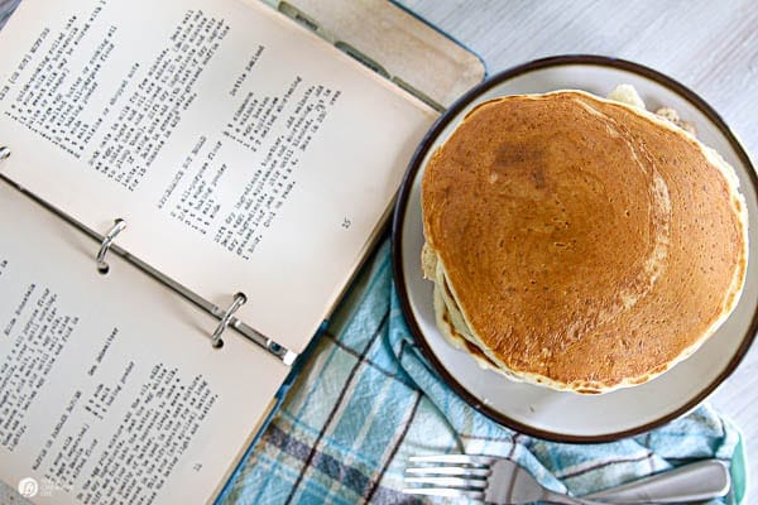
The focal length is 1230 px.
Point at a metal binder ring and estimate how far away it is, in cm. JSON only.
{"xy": [228, 318], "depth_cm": 63.3}
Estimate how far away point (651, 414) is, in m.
0.622
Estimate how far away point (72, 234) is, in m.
0.652
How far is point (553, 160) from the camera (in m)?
0.554
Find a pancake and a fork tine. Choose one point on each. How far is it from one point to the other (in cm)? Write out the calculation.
Pancake: at (579, 240), depth ~ 55.0 cm
Fork tine: at (444, 493), depth ~ 64.0 cm
Offset in the image plane ~ 14.2 cm
Depth offset = 64.0 - 55.0 = 9.0 cm
Distance = sqrt(offset in the image plane**2 + depth offset**2) = sqrt(14.2**2 + 9.0**2) = 16.8 cm
